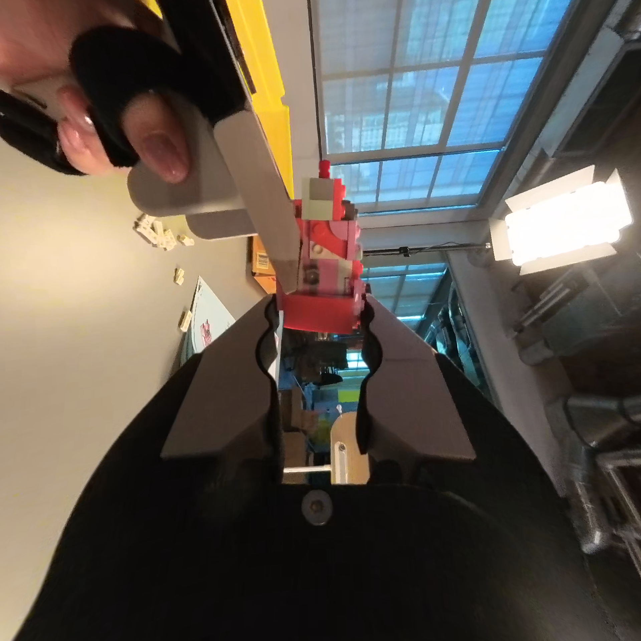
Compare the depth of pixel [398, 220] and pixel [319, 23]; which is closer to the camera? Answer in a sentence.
Pixel [319, 23] is closer.
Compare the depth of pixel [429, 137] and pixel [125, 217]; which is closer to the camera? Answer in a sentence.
Pixel [125, 217] is closer.
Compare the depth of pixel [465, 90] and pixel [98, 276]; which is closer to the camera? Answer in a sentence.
Pixel [98, 276] is closer.
